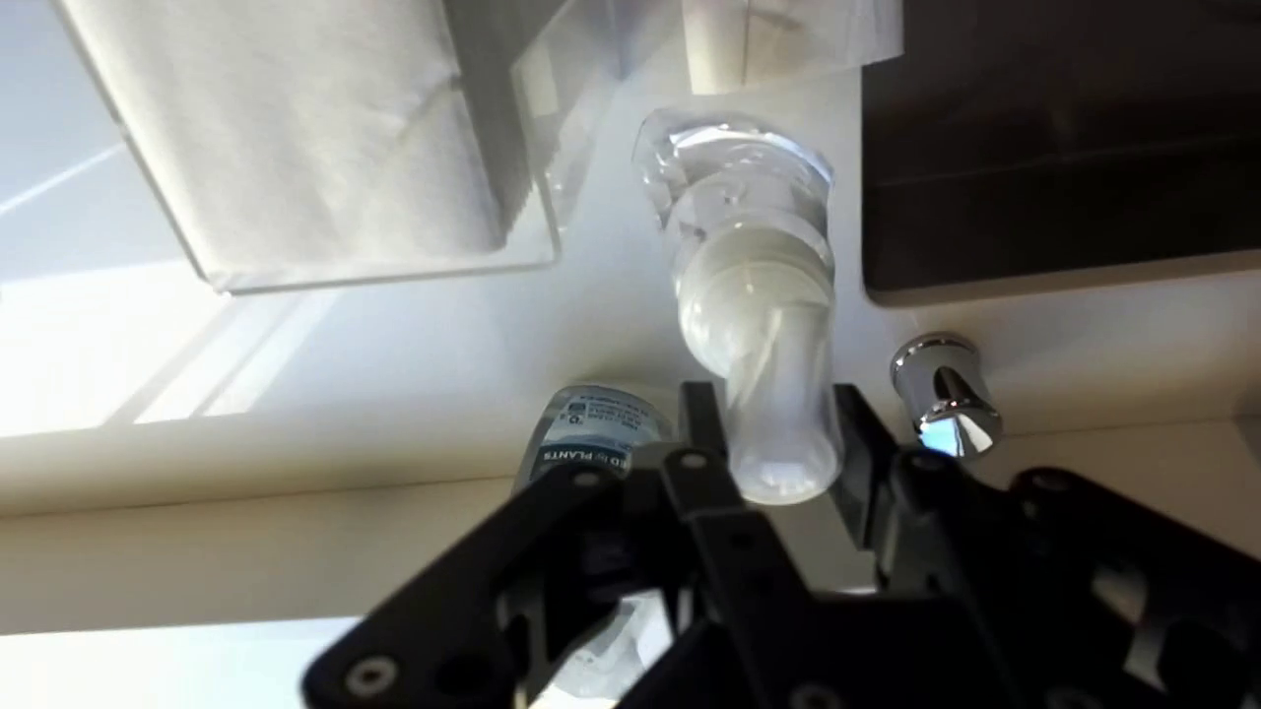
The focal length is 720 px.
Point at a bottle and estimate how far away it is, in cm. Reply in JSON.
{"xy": [737, 185], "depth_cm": 24.0}
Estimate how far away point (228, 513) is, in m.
0.483
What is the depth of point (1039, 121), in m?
0.483
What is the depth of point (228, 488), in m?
0.485
